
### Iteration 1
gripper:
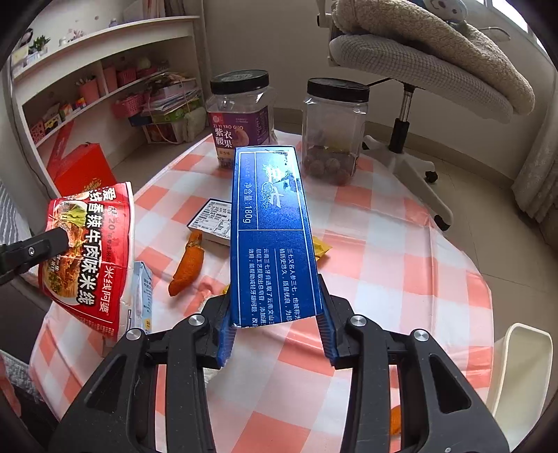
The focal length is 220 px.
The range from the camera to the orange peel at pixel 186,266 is 0.221 metres.
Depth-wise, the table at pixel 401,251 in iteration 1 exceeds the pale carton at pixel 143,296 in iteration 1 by 0.055 metres.

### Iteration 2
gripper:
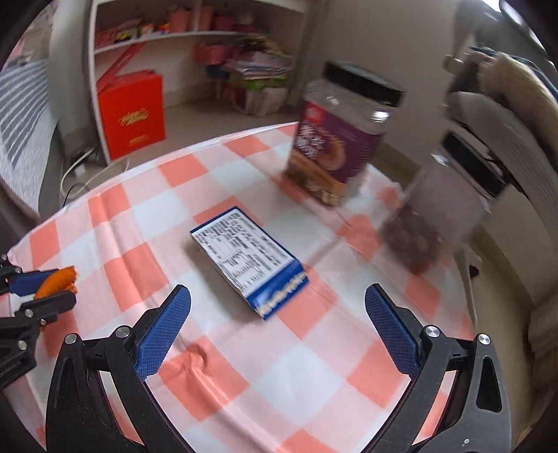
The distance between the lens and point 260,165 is 0.301 metres.
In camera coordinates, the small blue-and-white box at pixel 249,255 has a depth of 0.186 metres.
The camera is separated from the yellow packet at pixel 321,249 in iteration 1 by 0.240 metres.
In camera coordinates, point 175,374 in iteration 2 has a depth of 0.125 metres.
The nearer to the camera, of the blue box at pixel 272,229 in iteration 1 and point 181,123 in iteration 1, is the blue box at pixel 272,229 in iteration 1.
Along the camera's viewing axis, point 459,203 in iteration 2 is 0.163 metres out.
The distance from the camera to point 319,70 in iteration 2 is 0.944 metres.
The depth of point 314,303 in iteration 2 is 0.188 metres.
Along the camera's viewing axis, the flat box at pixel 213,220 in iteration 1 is 0.267 metres out.
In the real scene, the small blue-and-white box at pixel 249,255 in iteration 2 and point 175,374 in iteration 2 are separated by 0.122 metres, point to point.
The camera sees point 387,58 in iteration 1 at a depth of 0.240 metres.
